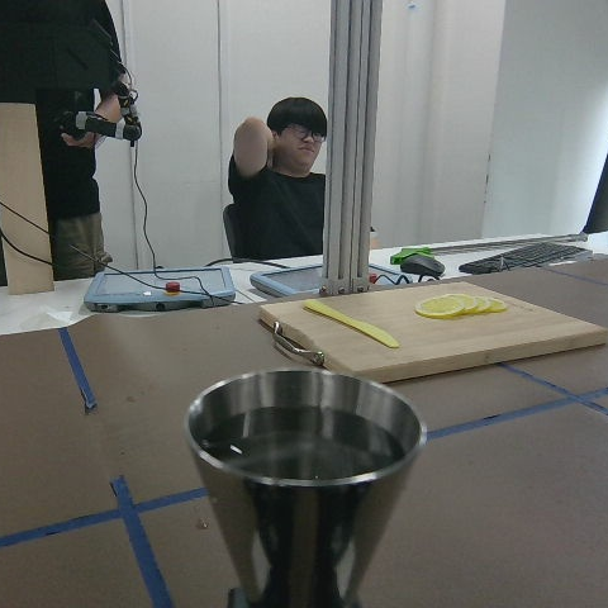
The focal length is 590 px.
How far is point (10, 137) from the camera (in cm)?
119.4
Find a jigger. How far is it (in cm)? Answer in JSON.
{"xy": [302, 488], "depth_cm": 15.4}
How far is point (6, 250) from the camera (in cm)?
124.6
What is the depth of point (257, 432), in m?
0.20
